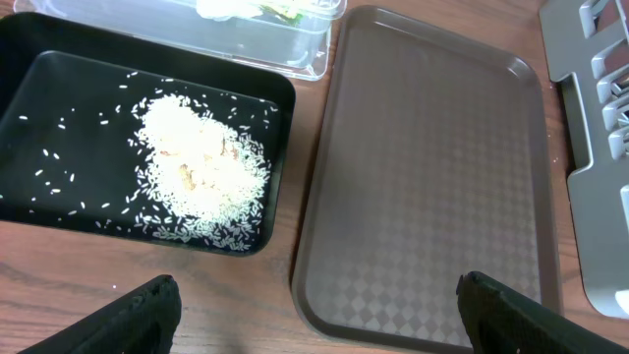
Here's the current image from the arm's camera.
By my estimate, point (x=50, y=289) is 0.260 m from the camera.
The estimated depth of point (x=367, y=64) from the camera is 0.406 m.
As the crow flies, point (x=207, y=322) to point (x=513, y=64) is 0.516 m.
Point (x=350, y=308) appears at a camera distance of 0.309 m.
The straight-line distance between point (x=348, y=198) and point (x=350, y=308) is 0.110 m.
The depth of point (x=207, y=322) is 0.279 m.
In camera coordinates, point (x=348, y=198) has a depth of 0.343 m.
Point (x=21, y=299) sits 0.254 m from the camera.
